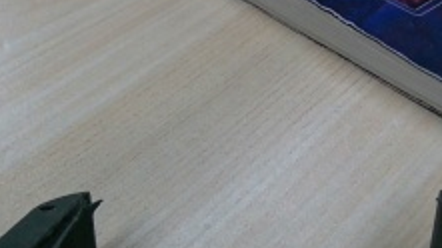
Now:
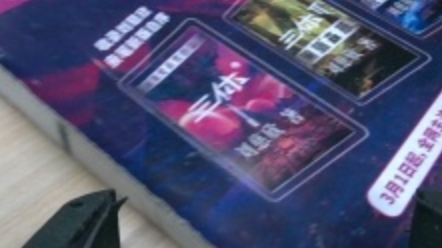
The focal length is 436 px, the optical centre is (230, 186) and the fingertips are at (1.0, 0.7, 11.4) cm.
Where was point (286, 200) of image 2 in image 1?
[428, 15]
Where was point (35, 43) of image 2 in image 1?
out of view
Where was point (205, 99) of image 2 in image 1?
out of view
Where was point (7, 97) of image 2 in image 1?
out of view
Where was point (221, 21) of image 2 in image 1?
out of view
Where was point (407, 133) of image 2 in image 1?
out of view
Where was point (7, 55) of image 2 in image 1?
out of view
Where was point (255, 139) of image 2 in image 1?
out of view
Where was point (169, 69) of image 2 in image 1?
out of view
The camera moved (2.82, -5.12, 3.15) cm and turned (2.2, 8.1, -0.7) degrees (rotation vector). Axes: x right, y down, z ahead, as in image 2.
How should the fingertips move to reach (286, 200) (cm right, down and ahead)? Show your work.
In image 1: (428, 15)
Lens distortion: small
Without the rotation = (428, 15) rotated by (-2.2, -8.1, 0.7) degrees = (357, 44)
Parallax in y = 44 - 200 = -156 px
Pixels from centre = 44 - 186 = -142 px
Depth = (focal length * move down - pixels from centre * move ahead) / parallax = (436 * (-5.12) - (-142) * 3.15) / (-156) = (-2232.32 - (-447.3)) / (-156) = -1785.02 / (-156) = 11.4 cm
Right of the camera = (x - centre x) * depth / focal length = (286 - 230) * 11.4 / 436 = 1.5 cm
Down from the camera = (y - centre y) * depth / focal length = (200 - 186) * 11.4 / 436 = 0.4 cm
From the fingertips = (right, down, depth) - fingertips = (1.5, 0.4, 11.4) - (1.0, 0.7, 11.4) = (0.5, -0.3, 0.0) cm
Between the fingers? yes
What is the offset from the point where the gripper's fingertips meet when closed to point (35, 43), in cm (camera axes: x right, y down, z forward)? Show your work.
In image 1: out of view, so can't triangulate
Estimated depth ≈ 12.8 cm
Right of the camera = (x - centre x) * depth / focal length = (35 - 230) * 12.8 / 436 = -5.7 cm
Down from the camera = (y - centre y) * depth / focal length = (43 - 186) * 12.8 / 436 = -4.2 cm
From the fingertips = (right, down, depth) - fingertips = (-5.7, -4.2, 12.8) - (1.0, 0.7, 11.4) = (-6.7, -4.9, 1.4) cm
Between the fingers? no
